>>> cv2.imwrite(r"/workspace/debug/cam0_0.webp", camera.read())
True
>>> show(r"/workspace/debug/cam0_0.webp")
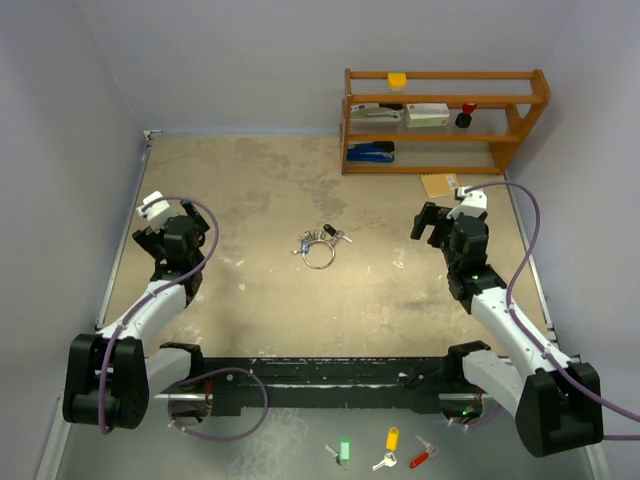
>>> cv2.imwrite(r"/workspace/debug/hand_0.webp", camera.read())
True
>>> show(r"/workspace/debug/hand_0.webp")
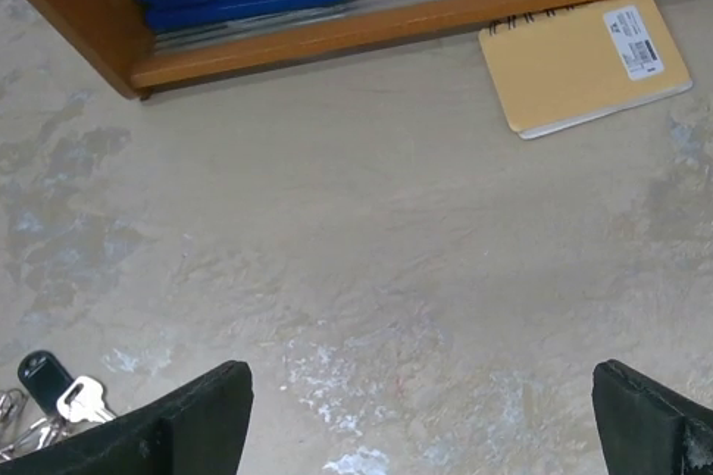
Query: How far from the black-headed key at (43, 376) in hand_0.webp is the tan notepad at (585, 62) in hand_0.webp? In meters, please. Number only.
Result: 0.368
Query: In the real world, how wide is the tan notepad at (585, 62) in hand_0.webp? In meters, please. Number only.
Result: 0.105
